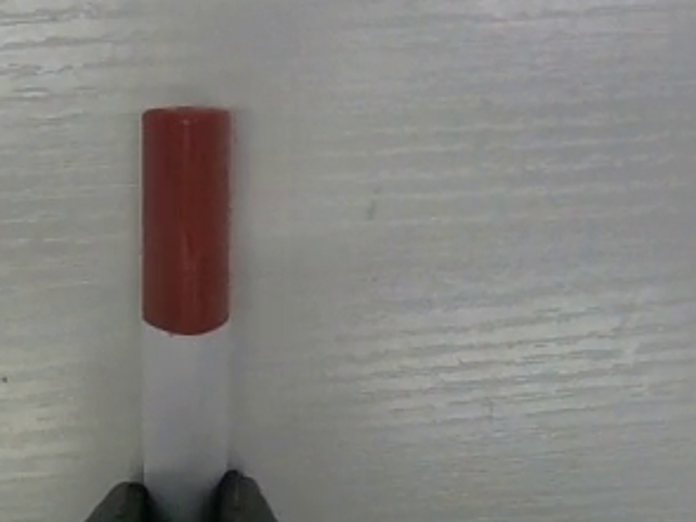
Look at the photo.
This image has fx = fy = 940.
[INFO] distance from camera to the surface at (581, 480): 152 millimeters
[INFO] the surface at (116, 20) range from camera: 130 millimeters
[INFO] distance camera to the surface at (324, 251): 140 millimeters
